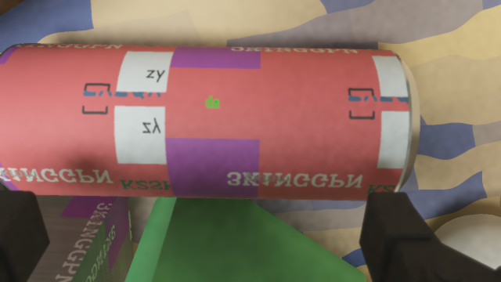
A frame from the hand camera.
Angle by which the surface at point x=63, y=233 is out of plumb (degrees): 0 deg
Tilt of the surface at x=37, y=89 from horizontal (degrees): 44 deg
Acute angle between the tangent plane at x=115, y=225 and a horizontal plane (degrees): 90 deg
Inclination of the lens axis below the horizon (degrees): 63 deg
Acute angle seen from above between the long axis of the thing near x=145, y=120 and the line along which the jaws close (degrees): 0 deg
